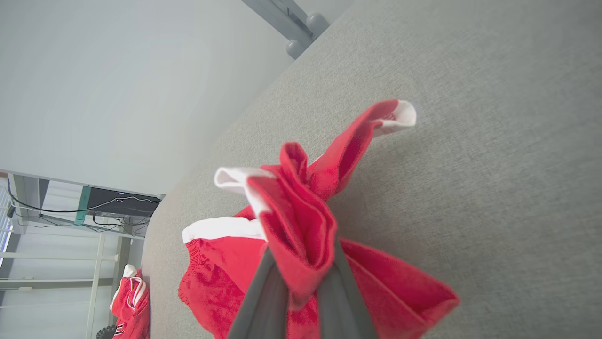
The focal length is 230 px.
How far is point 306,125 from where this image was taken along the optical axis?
236 millimetres

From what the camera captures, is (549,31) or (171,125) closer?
(549,31)

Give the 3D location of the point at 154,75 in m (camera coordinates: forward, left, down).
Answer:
(0.569, 0.366, -0.286)

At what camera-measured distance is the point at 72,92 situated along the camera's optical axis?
56.6cm

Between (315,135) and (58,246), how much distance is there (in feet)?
8.593

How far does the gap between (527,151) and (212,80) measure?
2.191ft

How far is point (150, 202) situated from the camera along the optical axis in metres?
1.525

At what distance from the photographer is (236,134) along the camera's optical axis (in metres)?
0.365

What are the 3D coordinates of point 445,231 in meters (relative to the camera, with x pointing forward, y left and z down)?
(0.129, -0.082, 0.024)

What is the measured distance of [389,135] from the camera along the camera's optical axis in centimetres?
16.6

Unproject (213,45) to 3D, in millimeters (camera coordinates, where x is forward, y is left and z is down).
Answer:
(529, 202, -334)

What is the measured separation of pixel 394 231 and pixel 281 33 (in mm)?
558

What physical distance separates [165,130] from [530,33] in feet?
2.751

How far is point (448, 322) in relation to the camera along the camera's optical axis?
0.393 feet

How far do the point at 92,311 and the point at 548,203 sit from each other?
271.6cm

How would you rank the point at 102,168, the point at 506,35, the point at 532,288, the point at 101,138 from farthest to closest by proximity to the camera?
the point at 102,168 > the point at 101,138 > the point at 506,35 > the point at 532,288

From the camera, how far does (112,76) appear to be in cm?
55.4

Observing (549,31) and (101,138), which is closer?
(549,31)

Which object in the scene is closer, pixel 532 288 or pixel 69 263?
pixel 532 288

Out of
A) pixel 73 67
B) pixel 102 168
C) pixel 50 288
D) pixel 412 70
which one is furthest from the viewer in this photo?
pixel 50 288

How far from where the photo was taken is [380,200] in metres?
0.161

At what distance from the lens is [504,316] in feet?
0.344

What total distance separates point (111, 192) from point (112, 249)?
0.954m
